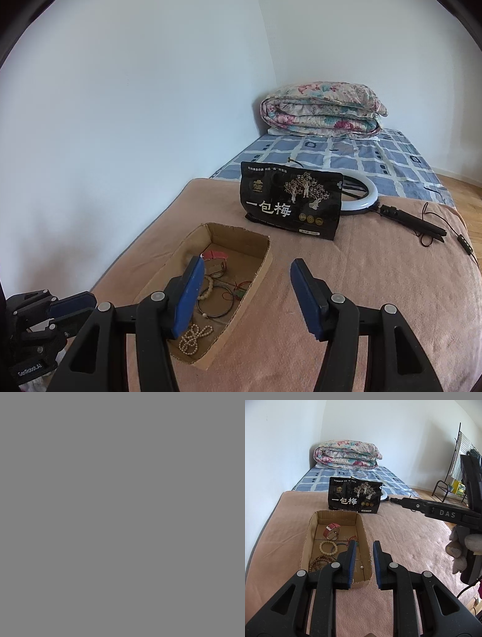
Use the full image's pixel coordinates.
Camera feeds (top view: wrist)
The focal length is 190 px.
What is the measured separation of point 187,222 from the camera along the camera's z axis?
531 mm

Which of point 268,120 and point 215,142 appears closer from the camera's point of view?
point 215,142

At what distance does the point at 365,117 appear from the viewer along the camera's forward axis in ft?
2.685

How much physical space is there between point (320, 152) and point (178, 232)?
679mm

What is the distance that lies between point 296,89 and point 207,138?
59.8cm

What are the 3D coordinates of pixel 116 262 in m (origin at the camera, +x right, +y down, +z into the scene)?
(-0.356, 0.182, 0.434)

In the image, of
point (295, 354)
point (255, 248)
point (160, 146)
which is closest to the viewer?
point (295, 354)

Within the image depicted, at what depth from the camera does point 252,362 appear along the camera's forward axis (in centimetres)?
20.2

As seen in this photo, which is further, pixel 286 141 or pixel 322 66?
pixel 322 66

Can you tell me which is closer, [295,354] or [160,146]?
[295,354]

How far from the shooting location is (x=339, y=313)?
62mm

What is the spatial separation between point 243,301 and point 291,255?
0.533 ft

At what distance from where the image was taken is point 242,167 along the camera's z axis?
1.477 feet

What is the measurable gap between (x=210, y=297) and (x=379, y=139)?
1.228m

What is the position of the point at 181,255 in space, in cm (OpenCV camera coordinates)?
(-12.4, 12.2, 36.8)

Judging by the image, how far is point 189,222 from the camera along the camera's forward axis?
0.532 meters

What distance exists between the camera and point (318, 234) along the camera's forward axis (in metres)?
0.383

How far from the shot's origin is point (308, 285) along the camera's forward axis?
0.087m

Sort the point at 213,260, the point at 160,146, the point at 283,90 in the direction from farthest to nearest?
the point at 283,90 → the point at 160,146 → the point at 213,260

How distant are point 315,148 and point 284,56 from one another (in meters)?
0.952

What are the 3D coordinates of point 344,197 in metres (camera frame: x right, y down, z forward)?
(0.293, 0.000, 0.490)

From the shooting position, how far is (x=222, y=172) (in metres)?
0.821

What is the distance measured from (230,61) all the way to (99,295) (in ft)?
3.637
